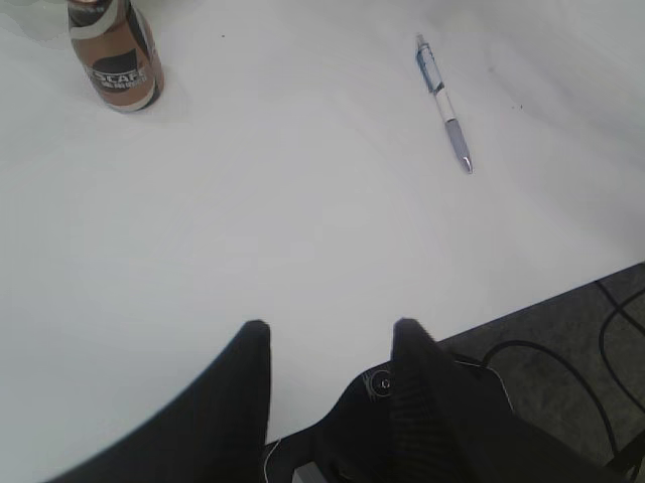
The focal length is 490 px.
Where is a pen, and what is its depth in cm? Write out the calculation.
Pixel: (443, 101)
Edge pixels: (417, 36), (468, 172)
Size in pixels = √((468 − 417)² + (172 − 36)²) = 145 px
Physical size ≈ 14.6 cm
Depth = focal length × physical size / size in pixels = 490 × 14.6 / 145 = 49.3 cm
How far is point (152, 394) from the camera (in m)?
0.38
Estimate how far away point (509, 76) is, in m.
0.50
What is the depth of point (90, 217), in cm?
40.5
